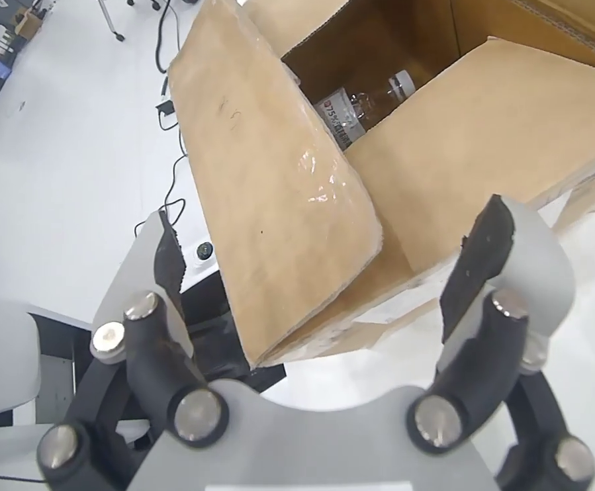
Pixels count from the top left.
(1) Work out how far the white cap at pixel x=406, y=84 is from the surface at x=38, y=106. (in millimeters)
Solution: 3350
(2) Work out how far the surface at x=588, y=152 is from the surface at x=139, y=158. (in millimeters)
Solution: 1893
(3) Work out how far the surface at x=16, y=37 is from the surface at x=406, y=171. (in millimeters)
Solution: 4916
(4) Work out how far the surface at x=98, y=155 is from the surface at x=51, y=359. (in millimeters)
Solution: 1573
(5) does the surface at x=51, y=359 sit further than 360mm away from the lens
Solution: yes
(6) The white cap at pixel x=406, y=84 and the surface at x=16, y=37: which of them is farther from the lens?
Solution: surface at x=16, y=37
